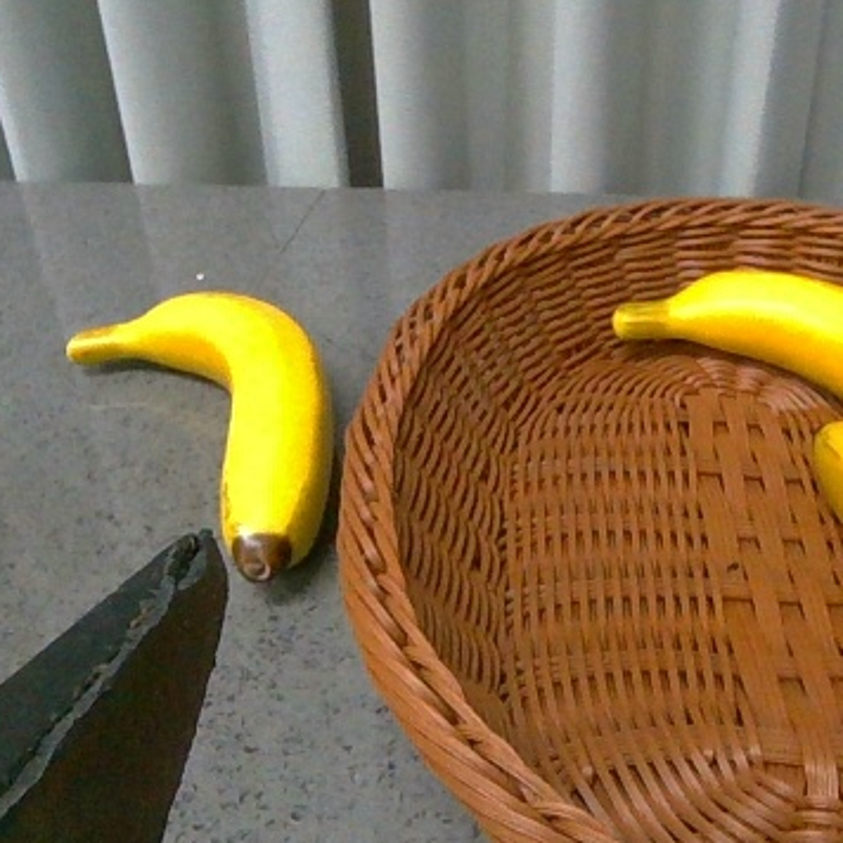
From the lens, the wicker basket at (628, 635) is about 28.1 centimetres away.
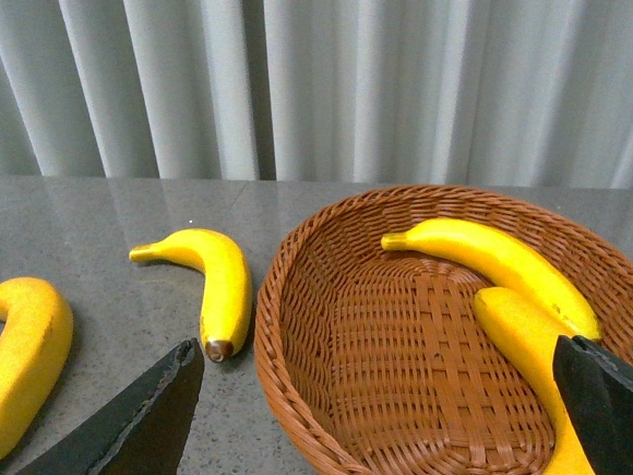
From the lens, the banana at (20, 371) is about 26.4 centimetres away.
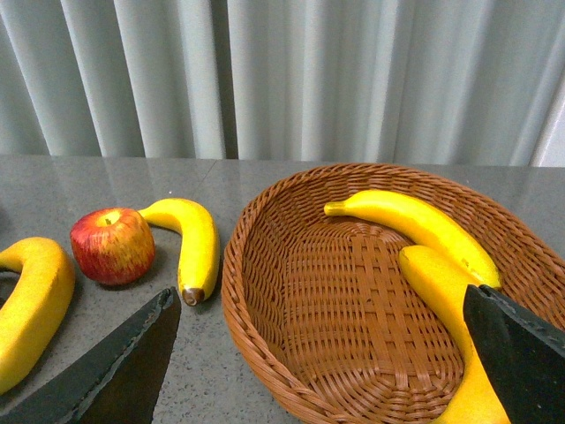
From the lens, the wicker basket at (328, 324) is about 28.3 centimetres away.
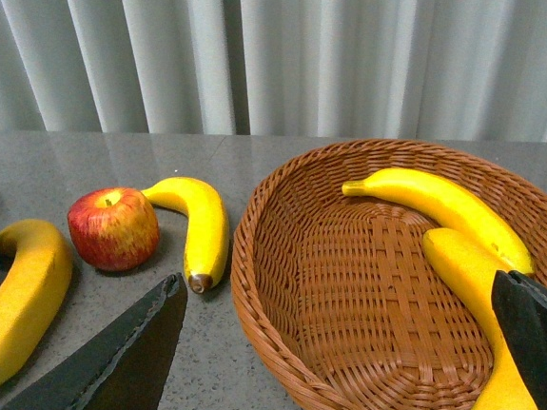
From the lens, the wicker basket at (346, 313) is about 28.2 centimetres away.
